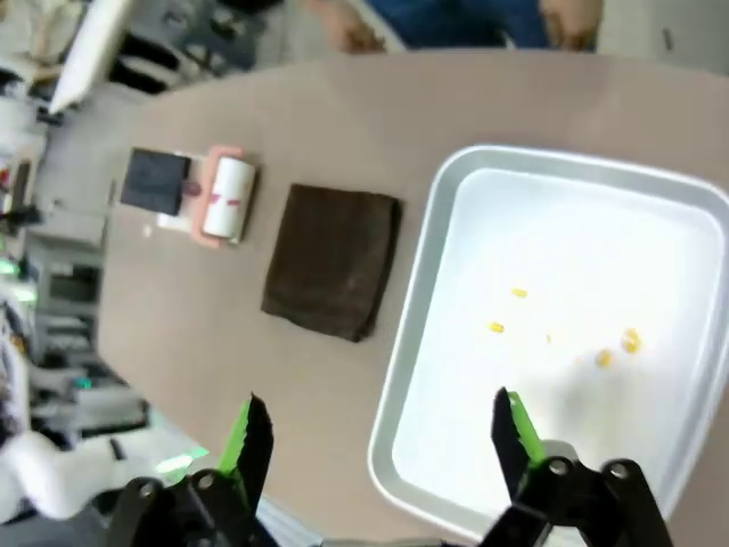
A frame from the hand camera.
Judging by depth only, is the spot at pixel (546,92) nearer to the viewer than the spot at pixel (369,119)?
yep
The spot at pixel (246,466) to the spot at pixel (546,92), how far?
40.6 cm
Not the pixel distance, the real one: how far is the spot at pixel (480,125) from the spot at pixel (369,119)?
13.7 cm
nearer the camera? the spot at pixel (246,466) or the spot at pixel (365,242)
the spot at pixel (246,466)
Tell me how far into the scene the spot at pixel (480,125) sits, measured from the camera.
39.2 cm
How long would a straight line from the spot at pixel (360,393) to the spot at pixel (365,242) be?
16.4 cm
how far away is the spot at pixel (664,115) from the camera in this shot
29.2 cm
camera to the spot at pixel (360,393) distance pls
44.2 cm
